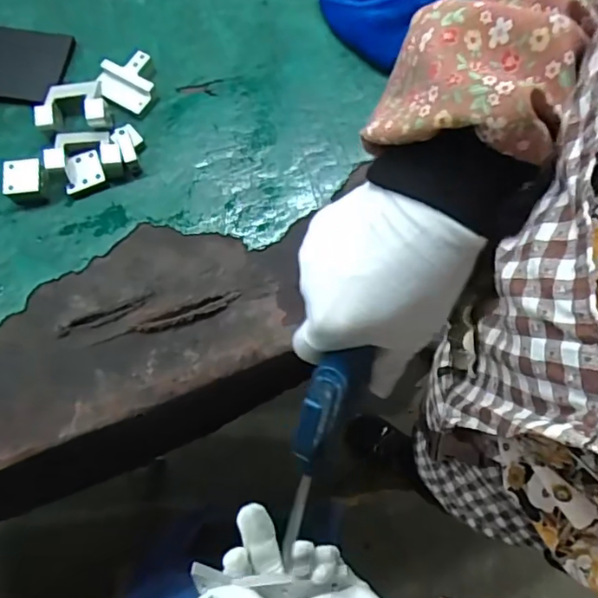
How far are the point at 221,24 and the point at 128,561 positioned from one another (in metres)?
1.006

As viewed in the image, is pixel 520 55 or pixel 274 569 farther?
pixel 274 569

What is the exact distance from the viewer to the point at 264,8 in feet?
1.984

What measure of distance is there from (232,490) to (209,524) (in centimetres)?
16.0

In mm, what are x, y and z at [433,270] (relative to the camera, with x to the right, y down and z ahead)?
(62, -13, 252)

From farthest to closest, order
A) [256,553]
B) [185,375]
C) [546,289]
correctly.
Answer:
[185,375]
[256,553]
[546,289]

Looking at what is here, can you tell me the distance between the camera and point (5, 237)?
540 mm

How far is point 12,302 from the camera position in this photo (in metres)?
0.518

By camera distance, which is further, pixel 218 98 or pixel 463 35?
pixel 218 98

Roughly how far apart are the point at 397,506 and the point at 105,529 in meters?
0.596

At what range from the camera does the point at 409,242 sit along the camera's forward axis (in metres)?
0.250

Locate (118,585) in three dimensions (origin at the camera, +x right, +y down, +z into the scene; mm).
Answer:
(-362, 574, 1096)

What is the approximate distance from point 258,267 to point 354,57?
255 mm

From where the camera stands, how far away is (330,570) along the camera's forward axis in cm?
35.0

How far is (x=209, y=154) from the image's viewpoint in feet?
1.842

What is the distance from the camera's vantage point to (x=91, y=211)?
0.541 m

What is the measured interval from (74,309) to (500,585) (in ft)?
3.377

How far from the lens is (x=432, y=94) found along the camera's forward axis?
9.14 inches

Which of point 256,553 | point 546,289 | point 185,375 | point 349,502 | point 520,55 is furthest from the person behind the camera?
point 349,502

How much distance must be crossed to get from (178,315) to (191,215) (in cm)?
10.9

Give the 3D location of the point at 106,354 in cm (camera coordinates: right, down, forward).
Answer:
(-17.5, 5.0, 49.8)

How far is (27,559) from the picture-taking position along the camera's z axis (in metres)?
1.056
